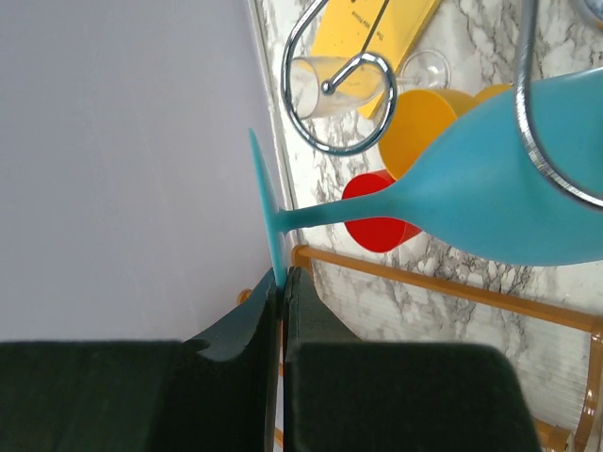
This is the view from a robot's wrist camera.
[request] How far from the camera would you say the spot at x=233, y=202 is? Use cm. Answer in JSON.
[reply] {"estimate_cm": 68.4}
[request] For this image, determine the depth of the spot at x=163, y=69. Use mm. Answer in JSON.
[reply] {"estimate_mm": 584}
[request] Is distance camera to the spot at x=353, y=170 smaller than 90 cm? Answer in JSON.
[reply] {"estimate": true}
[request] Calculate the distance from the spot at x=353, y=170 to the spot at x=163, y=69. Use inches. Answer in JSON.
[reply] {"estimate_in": 13.6}
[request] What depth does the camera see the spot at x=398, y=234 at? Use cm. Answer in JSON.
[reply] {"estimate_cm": 35.4}
